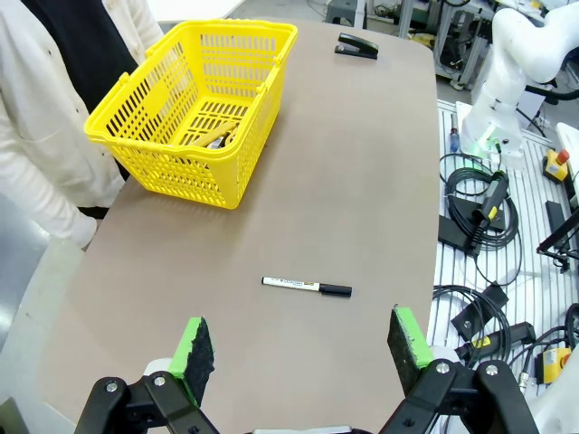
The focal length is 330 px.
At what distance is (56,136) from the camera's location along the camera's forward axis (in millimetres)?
483

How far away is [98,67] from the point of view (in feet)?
1.632

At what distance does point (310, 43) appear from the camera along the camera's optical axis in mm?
842

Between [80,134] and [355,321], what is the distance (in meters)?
0.579

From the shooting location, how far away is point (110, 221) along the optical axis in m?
0.551

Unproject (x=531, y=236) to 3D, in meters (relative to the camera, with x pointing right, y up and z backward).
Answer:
(0.636, -0.045, -0.688)

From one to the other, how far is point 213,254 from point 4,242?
1.958m

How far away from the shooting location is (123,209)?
56.5cm

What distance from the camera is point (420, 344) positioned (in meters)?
0.104

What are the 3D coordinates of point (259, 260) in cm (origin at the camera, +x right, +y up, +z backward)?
(-4.6, -6.6, -51.5)

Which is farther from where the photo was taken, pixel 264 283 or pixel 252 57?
pixel 252 57

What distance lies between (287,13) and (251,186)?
2952 mm

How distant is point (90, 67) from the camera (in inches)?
18.93

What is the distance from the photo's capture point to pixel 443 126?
879 mm

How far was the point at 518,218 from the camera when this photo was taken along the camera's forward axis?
716 millimetres

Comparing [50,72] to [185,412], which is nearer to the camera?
[185,412]

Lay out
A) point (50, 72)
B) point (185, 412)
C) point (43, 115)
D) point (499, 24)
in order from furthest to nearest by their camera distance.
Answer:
point (499, 24)
point (43, 115)
point (50, 72)
point (185, 412)

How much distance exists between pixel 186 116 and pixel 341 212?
39.2 cm

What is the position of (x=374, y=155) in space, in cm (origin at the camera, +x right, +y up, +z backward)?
(17.2, 12.7, -62.5)

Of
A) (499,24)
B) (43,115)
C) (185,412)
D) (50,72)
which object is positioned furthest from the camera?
(499,24)

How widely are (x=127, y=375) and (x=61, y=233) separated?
0.335 meters

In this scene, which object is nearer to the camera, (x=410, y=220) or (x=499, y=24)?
(x=410, y=220)

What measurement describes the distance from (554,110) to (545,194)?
2.149 metres
